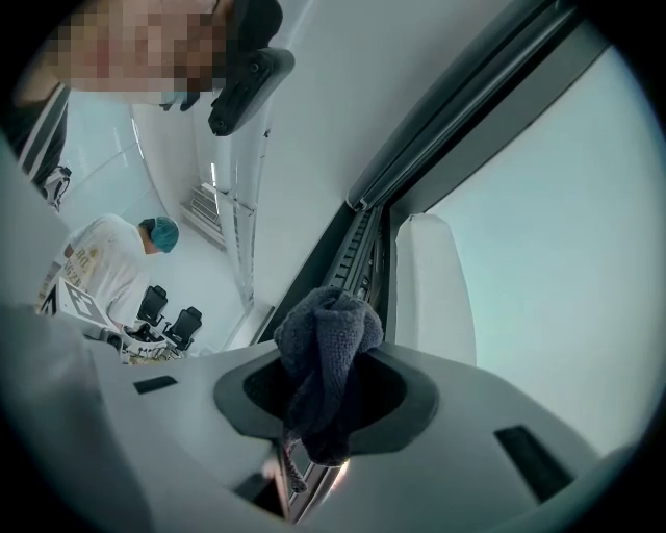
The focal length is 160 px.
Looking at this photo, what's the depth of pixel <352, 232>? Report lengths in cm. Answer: 21.4 centimetres
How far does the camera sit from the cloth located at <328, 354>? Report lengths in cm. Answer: 6.4 centimetres
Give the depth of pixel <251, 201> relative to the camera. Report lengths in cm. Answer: 84.9 centimetres
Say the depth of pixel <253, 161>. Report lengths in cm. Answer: 63.8 centimetres
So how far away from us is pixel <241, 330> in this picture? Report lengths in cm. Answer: 234.0 centimetres
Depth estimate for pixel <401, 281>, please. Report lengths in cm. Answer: 18.9 centimetres
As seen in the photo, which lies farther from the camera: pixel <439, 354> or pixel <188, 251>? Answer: pixel <188, 251>
